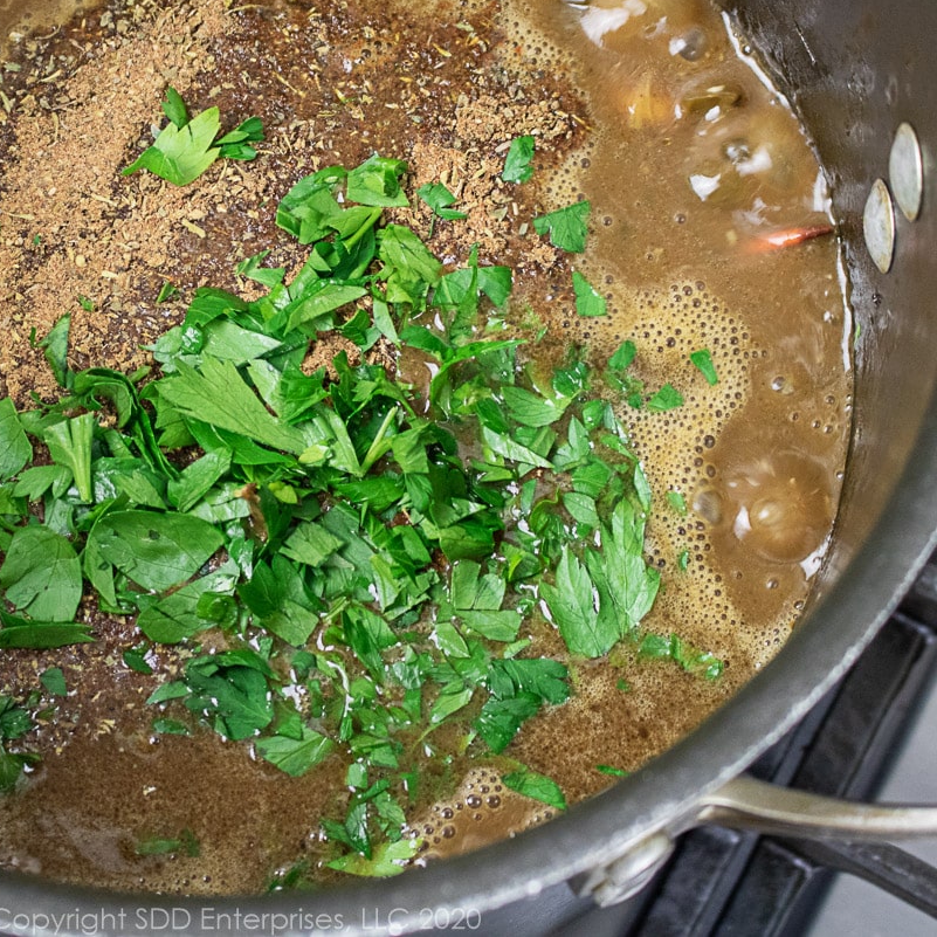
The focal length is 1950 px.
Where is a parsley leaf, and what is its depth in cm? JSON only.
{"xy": [224, 404], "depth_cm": 34.7}
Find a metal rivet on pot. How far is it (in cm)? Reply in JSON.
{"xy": [907, 171], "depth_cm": 33.2}
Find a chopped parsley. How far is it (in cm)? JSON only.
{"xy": [318, 515], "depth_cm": 34.9}
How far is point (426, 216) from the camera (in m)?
0.365
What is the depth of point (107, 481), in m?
0.350
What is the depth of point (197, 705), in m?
0.349
